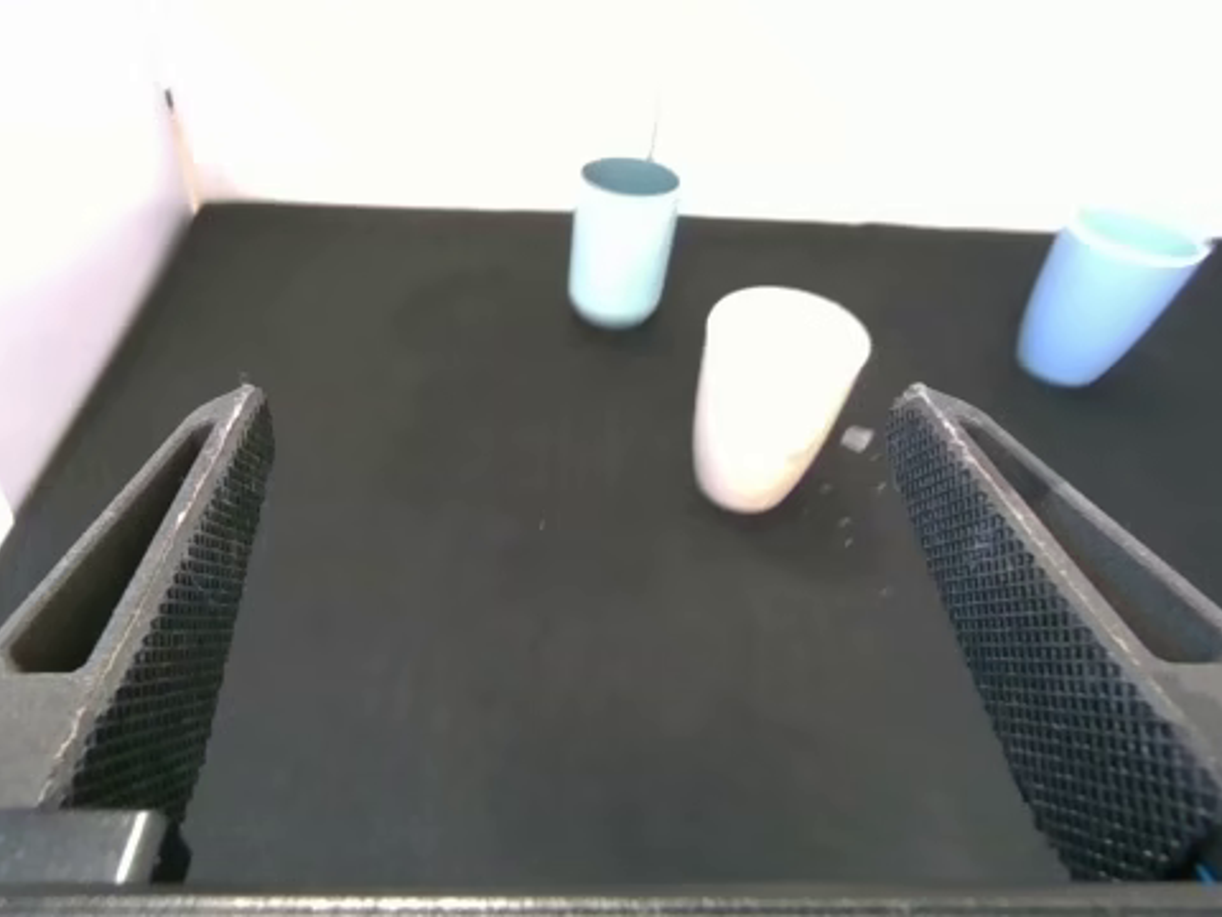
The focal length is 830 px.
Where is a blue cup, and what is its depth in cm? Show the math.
Pixel: (1121, 263)
Edges: (1050, 252), (1147, 330)
Size in the image = √((1147 − 1050)² + (330 − 252)²) = 124 px
Real size ≈ 7.4 cm
Depth = focal length × real size / size in the image = 830 × 7.4 / 124 = 49.5 cm
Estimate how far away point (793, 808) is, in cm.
34.1
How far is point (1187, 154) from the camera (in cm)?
67.6
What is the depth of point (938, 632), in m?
0.406
